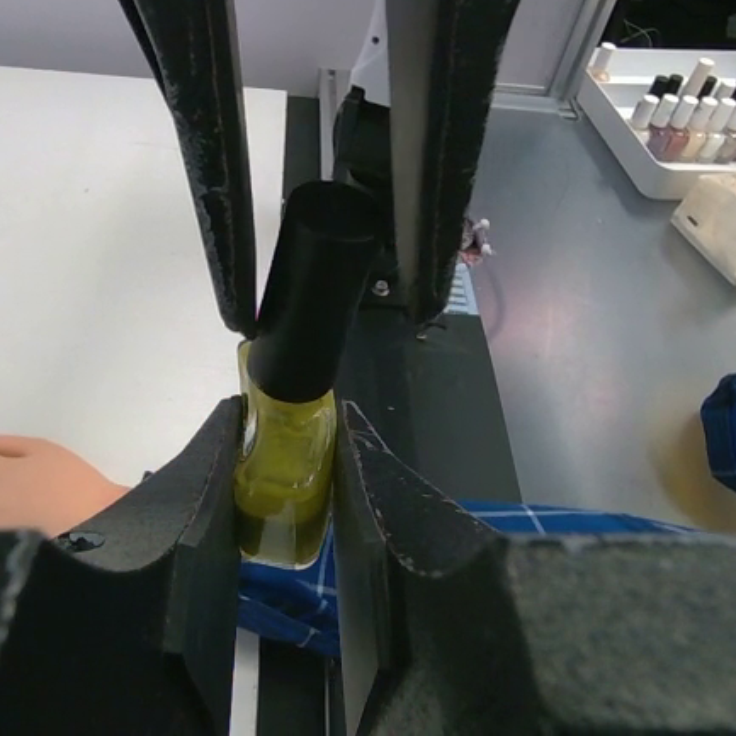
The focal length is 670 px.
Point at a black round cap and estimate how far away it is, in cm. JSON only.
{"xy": [332, 225], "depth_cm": 9.7}
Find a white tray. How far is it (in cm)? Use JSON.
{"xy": [607, 102], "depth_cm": 73.8}
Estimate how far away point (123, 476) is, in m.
0.42
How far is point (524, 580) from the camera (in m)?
0.04
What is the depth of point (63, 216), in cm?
58.7
